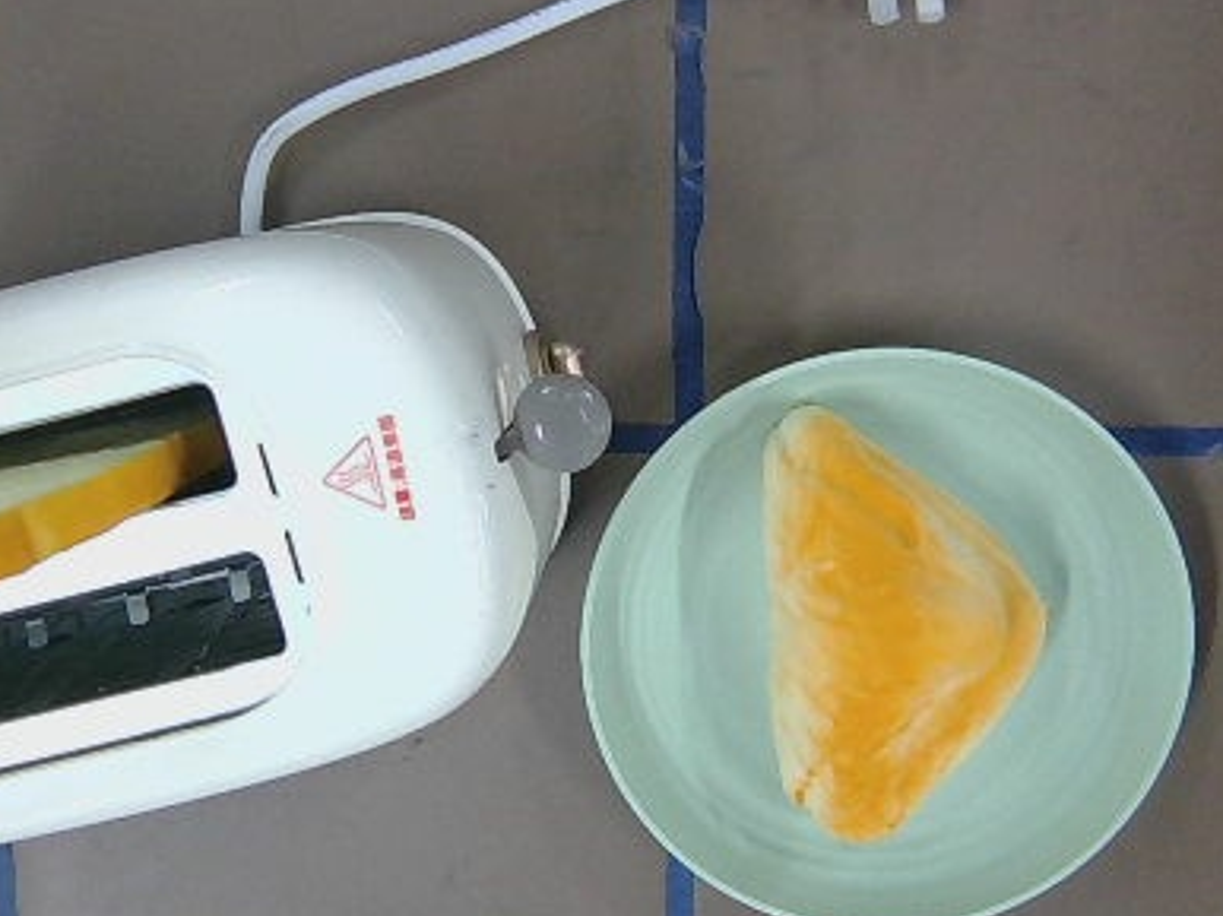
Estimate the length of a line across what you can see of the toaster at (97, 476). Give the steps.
Real size ≈ 12.9 cm
Endpoints: (46, 279), (183, 800)
Apparent size = √((183 − 46)² + (800 − 279)²) = 539 px
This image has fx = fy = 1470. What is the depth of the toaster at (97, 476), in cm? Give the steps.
Depth = focal length × real size / apparent size = 1470 × 12.9 / 539 = 35.2 cm
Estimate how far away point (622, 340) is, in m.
0.493
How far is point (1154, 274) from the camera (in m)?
0.481
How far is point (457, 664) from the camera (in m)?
0.351
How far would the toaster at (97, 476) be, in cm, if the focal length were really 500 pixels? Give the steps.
Depth = focal length × real size / apparent size = 500 × 12.9 / 539 = 12.0 cm
